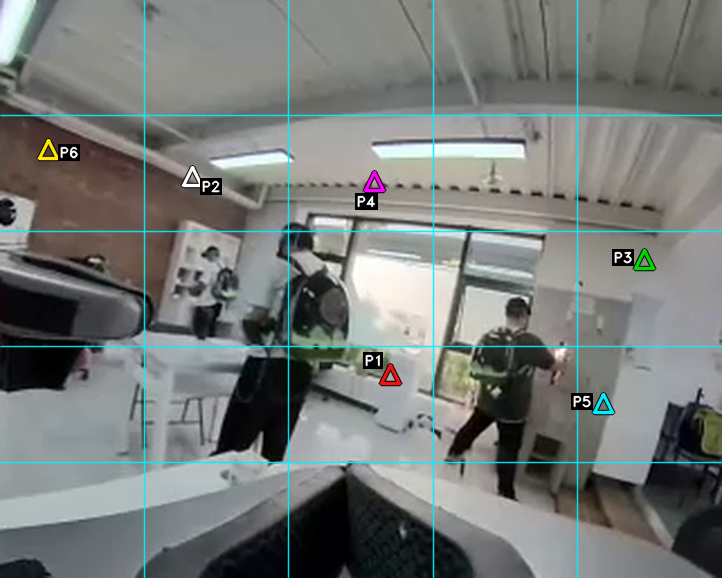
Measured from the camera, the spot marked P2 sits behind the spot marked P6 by 1.3 m.
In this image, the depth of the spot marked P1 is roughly 3.8 m.
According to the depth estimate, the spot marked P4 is 4.4 m from the camera.
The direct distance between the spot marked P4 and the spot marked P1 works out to 2.5 m.
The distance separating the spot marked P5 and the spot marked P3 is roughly 1.6 m.
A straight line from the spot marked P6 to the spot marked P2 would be 1.9 m long.
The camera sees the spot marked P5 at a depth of 2.7 m.
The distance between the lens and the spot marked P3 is 3.0 m.
